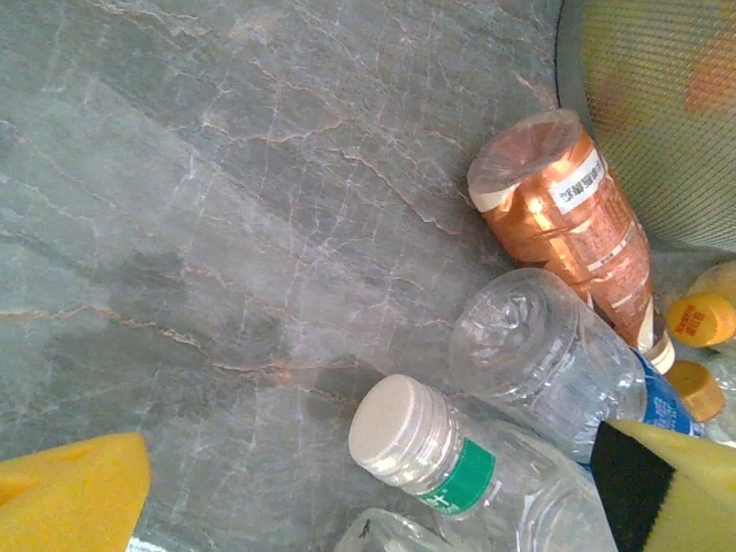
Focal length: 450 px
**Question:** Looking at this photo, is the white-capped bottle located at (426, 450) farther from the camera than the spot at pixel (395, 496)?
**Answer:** No.

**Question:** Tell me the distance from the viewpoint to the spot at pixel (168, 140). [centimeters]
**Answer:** 17.2 centimeters.

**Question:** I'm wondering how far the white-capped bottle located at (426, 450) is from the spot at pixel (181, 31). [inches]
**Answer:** 7.3 inches.

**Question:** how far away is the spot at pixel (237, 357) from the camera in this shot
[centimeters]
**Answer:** 18.3 centimeters.

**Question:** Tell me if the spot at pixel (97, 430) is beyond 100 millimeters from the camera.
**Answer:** Yes.

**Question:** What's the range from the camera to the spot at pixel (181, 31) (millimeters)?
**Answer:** 174 millimeters.

